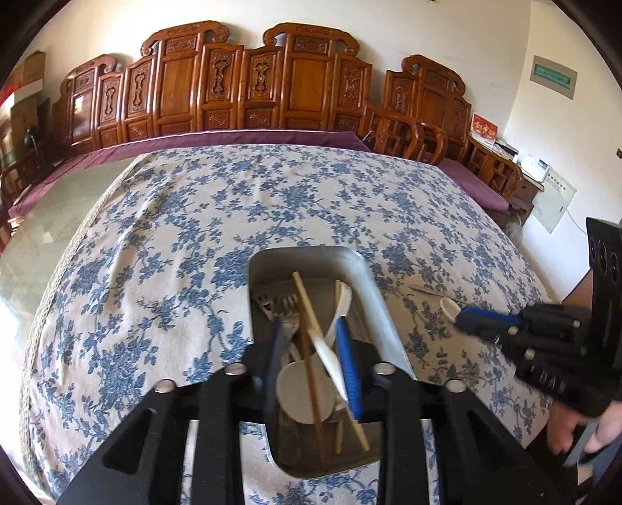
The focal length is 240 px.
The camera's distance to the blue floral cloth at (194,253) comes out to 29.6 cm.
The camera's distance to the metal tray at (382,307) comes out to 21.4 cm.
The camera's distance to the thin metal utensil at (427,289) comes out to 30.8 cm.
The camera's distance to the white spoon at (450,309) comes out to 26.9 cm.
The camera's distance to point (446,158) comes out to 128.8 cm.
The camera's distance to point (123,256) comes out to 26.4 cm.
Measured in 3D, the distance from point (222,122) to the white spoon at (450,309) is 129.0 cm.
